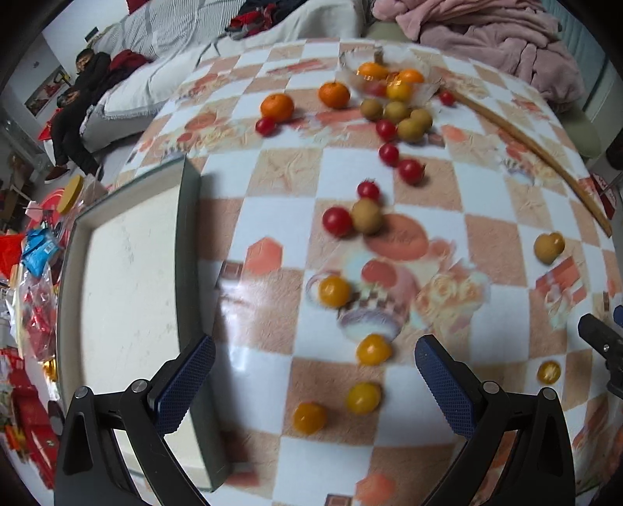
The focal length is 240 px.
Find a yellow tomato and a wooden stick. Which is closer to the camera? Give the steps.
Yellow tomato: at (373, 350), depth ≈ 13.8 cm
Wooden stick: at (472, 104), depth ≈ 21.8 cm
Comparison: 13.8 < 21.8
Closer to the camera: yellow tomato
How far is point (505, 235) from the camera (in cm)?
16.7
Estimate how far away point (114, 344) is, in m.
0.168
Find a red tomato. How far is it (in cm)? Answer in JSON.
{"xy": [409, 169], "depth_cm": 17.8}
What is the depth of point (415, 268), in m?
0.169
